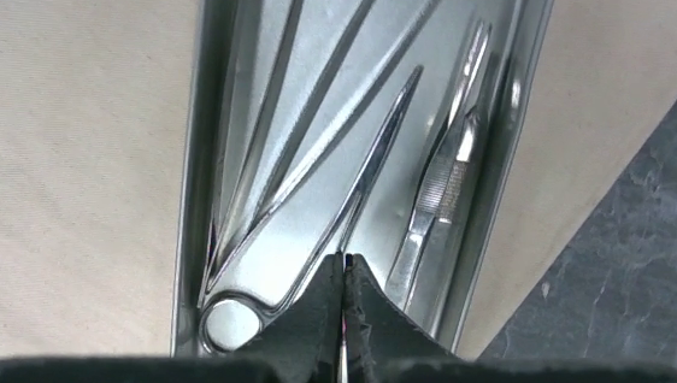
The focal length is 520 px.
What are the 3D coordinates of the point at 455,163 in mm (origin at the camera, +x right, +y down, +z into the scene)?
(39, -9, 170)

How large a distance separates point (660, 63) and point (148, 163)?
16.5 cm

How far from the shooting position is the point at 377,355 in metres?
0.077

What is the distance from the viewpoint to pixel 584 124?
16.3 cm

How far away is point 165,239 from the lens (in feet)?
0.603

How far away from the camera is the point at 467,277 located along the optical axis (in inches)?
7.12

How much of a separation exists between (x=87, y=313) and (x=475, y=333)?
14.4 cm

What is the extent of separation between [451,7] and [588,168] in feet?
0.221

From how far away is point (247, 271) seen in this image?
186mm

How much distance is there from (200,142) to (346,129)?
0.048 m

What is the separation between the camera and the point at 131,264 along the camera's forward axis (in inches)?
7.38

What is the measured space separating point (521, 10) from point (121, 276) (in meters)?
0.162

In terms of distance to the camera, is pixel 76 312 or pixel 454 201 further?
pixel 76 312

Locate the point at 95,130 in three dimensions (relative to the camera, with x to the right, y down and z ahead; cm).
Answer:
(-8.0, -2.0, 17.4)

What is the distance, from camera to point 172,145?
0.174 m

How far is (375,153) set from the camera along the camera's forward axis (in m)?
0.171

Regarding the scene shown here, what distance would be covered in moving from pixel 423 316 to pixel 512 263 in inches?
1.46

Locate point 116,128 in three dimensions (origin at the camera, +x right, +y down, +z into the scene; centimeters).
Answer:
(-7.3, -2.1, 17.3)

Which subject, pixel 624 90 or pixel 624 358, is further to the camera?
pixel 624 358

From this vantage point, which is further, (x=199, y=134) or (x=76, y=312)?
(x=76, y=312)

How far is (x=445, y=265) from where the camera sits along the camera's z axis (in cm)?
18.1
